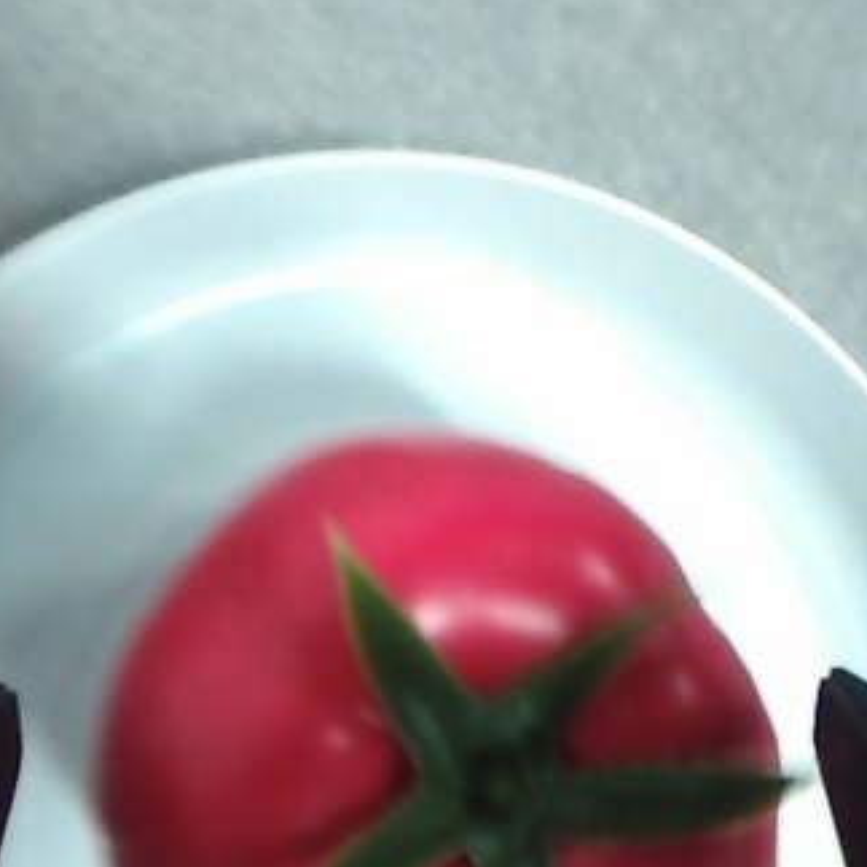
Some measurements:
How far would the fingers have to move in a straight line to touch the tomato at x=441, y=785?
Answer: Distance is 10 millimetres.
